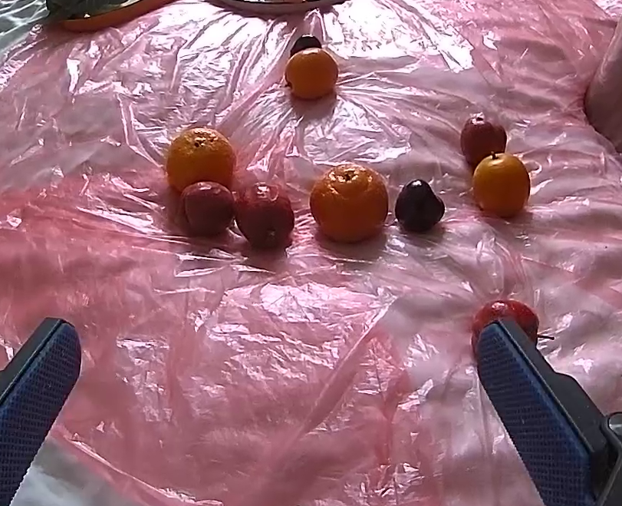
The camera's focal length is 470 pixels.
Please tell me whether pixel <150, 438> or pixel <98, 32> is farther from the camera.
=> pixel <98, 32>
Need to know how much deeper pixel <420, 423> is than pixel <610, 420>.
=> 11.5 centimeters
I need to know which of pixel <472, 84> and pixel <73, 263> is farther from the camera.
=> pixel <472, 84>
How much distance separates the camera from pixel <499, 274>?
=> 23.8 centimeters
Estimate the true distance between pixel <420, 423> and pixel <472, 84>.
=> 26.8 centimeters
